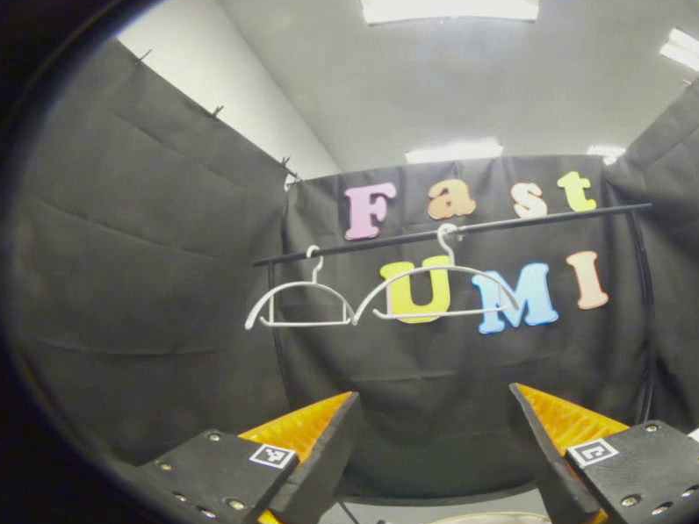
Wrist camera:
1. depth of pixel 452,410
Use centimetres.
86.7
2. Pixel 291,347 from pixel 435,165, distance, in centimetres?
127.1
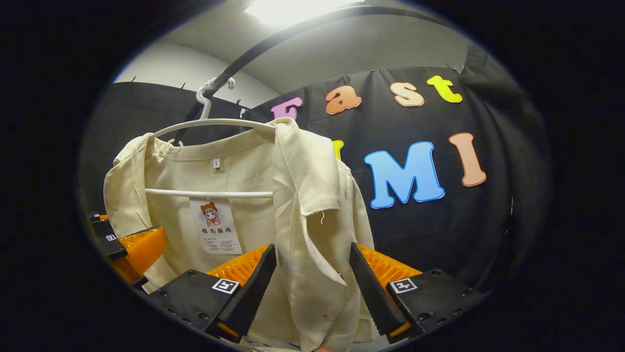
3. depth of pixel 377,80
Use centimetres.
72.4
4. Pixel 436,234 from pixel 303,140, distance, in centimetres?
66.4
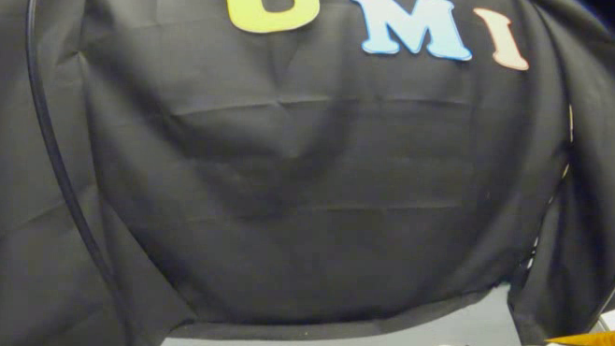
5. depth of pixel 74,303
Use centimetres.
61.2
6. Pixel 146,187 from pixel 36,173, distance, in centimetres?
34.4
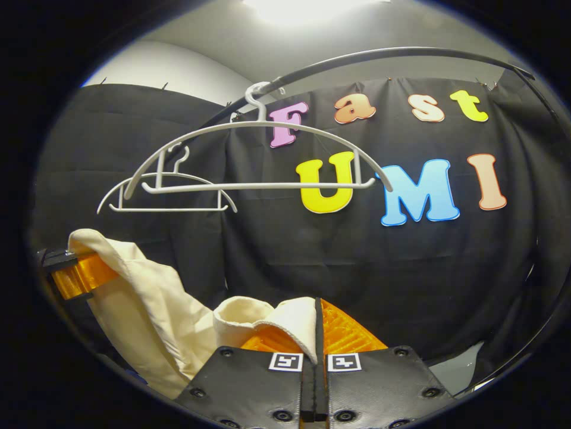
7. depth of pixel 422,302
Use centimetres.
53.5
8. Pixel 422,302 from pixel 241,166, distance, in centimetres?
118.4
